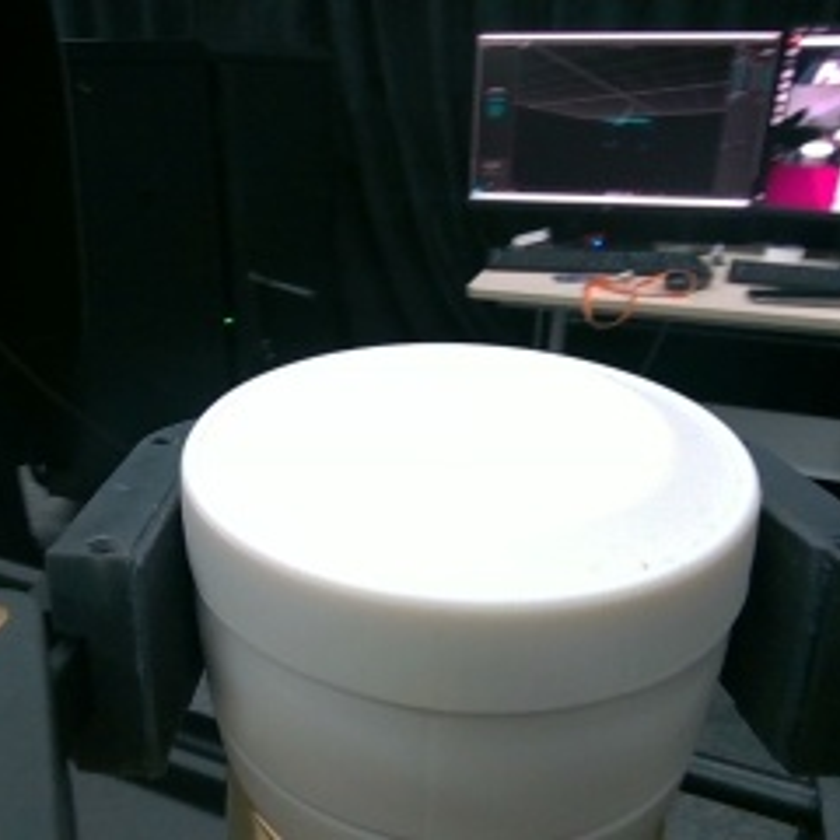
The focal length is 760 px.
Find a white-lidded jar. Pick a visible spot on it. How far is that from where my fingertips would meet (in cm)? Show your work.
Where the fingertips would meet: pixel (434, 464), depth ~ 11.2 cm
White-lidded jar: pixel (470, 579), depth ~ 6.2 cm
Forward = object depth - fingertip depth = 6.2 - 11.2 = -5.0 cm
Right of the fingertips ~ -0.1 cm
Down from the fingertips ~ 0.6 cm
Total distance = sqrt(forward**2 + right**2 + down**2) = sqrt((-5.0)**2 + (-0.1)**2 + 0.6**2) = 5.0 cm
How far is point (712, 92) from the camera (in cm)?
165.0
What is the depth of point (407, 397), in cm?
9.1
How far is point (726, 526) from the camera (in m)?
0.07
